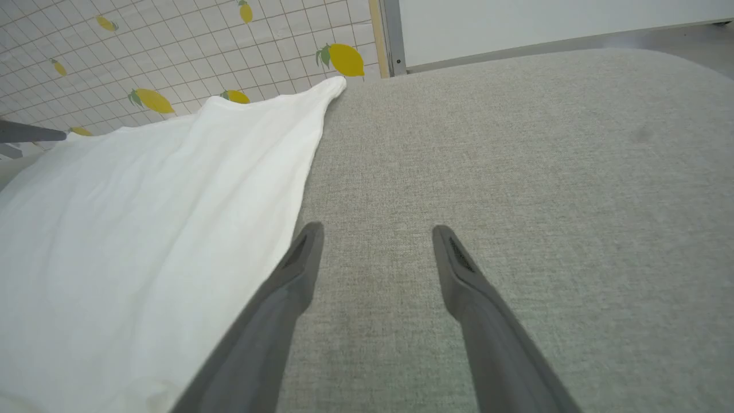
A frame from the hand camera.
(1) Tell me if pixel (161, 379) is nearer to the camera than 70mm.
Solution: no
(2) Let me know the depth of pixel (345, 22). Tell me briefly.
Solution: Approximately 677mm.
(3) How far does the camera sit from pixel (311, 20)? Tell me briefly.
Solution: About 675mm from the camera.
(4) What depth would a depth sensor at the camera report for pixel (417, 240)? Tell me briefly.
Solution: Roughly 143mm.
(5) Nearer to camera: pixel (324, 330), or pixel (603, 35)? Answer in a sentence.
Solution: I'd say pixel (324, 330).
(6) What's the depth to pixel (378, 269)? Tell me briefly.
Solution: Around 136mm.
